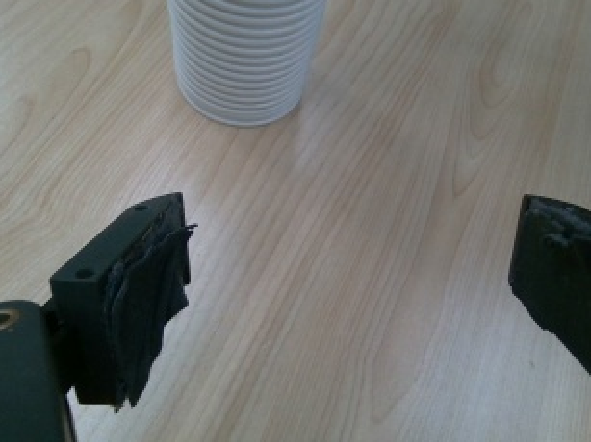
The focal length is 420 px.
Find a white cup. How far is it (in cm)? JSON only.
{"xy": [247, 24], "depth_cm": 16.9}
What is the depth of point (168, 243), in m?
0.084
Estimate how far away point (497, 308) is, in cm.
21.3
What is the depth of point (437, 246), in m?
0.221
